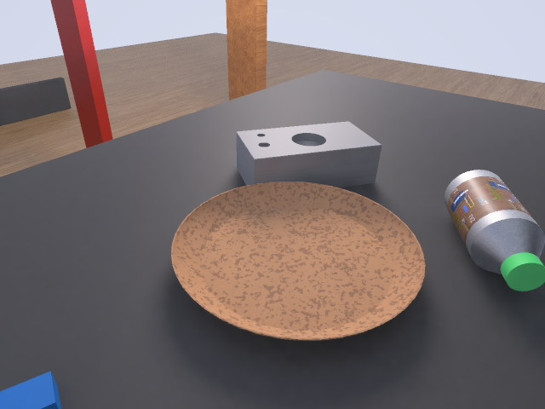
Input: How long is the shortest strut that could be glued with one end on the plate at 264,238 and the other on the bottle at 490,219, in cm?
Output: 4.4
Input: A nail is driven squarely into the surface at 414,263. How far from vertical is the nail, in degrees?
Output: 42
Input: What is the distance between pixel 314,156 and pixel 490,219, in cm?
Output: 19.7
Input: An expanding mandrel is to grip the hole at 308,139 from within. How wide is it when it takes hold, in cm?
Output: 4.4
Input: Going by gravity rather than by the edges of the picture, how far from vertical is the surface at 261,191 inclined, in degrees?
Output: 47
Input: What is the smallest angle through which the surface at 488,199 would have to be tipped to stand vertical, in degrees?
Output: 65
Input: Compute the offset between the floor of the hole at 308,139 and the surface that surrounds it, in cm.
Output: 1.1
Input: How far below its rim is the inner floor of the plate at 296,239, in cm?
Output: 1.8
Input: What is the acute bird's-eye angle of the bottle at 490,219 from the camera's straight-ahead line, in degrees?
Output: 6
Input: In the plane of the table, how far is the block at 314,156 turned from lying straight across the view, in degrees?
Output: 18
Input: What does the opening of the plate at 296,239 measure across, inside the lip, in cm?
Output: 22.3
